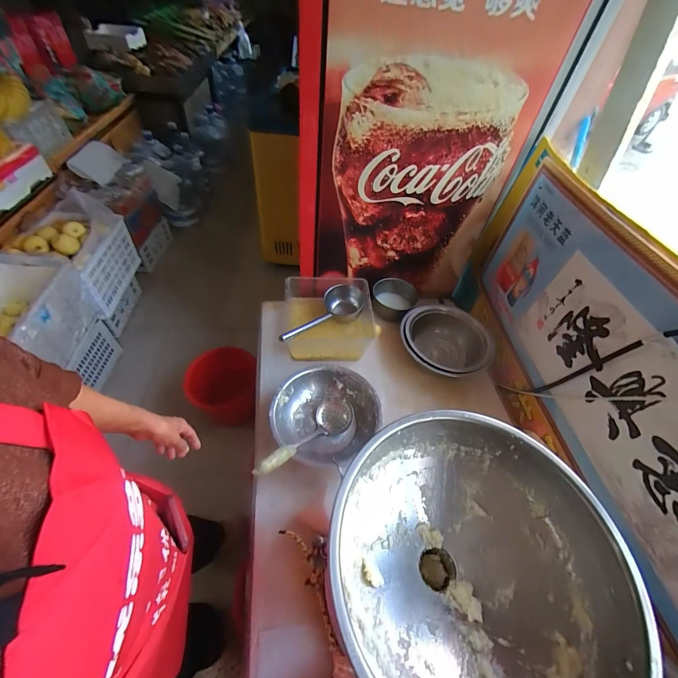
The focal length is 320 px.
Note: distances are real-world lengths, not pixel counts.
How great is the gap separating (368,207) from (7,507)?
1072 millimetres

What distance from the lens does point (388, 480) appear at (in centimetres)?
37.6

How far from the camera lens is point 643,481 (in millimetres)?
705

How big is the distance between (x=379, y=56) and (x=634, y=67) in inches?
28.40

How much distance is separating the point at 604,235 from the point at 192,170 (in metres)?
2.538

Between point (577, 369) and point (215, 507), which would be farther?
point (215, 507)

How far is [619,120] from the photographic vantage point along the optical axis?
910 millimetres

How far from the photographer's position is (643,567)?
2.272 feet

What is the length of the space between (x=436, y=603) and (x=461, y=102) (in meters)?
1.095

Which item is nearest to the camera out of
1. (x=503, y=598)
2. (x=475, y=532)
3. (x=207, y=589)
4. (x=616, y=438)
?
(x=503, y=598)

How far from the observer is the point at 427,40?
0.856 meters

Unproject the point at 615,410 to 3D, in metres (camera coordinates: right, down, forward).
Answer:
(0.649, 0.167, 0.759)

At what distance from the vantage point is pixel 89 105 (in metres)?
1.951

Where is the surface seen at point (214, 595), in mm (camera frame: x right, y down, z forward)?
(-393, 811, 1022)

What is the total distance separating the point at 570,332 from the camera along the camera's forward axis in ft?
2.912

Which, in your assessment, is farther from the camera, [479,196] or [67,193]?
[67,193]

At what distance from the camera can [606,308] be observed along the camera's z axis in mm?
794

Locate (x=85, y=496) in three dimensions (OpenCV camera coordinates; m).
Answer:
(-0.181, 0.113, 0.231)

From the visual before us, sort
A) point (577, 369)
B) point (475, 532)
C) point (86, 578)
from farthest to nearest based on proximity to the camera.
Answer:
point (577, 369), point (475, 532), point (86, 578)

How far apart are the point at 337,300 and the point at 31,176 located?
1.466m

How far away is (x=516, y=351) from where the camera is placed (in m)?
1.104

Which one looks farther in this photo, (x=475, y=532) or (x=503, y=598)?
(x=475, y=532)

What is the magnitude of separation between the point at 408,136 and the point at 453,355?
74.6cm
